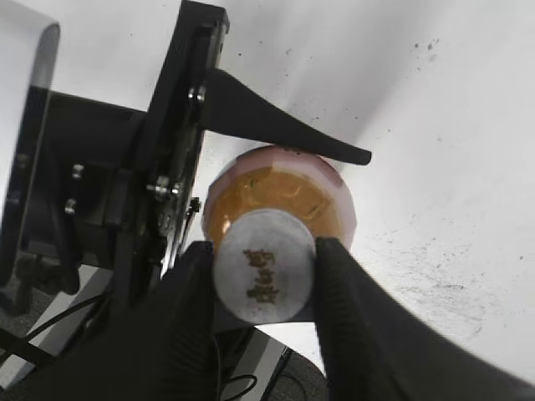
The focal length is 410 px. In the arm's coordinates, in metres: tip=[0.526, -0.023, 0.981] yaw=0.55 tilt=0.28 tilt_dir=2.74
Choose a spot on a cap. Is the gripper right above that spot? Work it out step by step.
Cap: pixel (263, 266)
Spot straight below the gripper: (265, 270)
Error right in the picture: about 0.001 m
Error up in the picture: about 0.006 m
Picture right, in the arm's axes = (cos(yaw), sin(yaw)) = (cos(0.55), sin(0.55)) = (0.853, 0.523)
Picture up, in the arm's axes = (-sin(yaw), cos(yaw)) = (-0.523, 0.853)
Move = error right * picture right + error up * picture up = 0.001 * (0.853, 0.523) + 0.006 * (-0.523, 0.853) = (-0.002, 0.006) m
Goal = tip + move = (0.526, -0.023) + (-0.002, 0.006) = (0.524, -0.017) m
Distance to move = sqrt((-0.002)^2 + 0.006^2) = 0.006 m
Lined up (within 0.02 m)? 0.006 < 0.02, so yes
